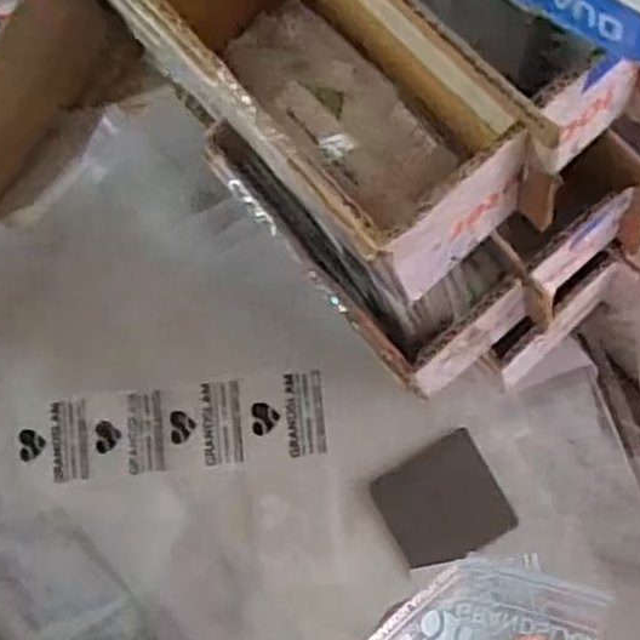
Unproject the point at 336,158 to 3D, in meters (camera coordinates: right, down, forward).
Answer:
(0.009, -0.068, 0.394)

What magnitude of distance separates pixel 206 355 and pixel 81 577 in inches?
6.94

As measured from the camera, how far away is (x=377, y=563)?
0.55 metres

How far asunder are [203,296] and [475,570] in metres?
0.34

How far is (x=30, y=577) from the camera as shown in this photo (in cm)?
61.0

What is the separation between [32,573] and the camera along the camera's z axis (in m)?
0.61

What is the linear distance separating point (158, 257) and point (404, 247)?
13.04 inches

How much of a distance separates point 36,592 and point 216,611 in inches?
5.00

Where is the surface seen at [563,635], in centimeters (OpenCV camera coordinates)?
(9.3, 12.1, 31.0)

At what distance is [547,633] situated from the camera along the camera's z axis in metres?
0.31

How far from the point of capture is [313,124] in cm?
39.9

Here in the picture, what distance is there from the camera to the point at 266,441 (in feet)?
1.94

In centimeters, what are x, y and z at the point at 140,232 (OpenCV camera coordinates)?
(-12.0, -5.5, 63.1)

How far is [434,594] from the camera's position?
32.3cm

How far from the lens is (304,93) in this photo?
1.316ft

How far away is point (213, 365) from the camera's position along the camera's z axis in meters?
0.61

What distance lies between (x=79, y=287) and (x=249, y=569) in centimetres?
22.9

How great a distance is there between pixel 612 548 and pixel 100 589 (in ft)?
1.15
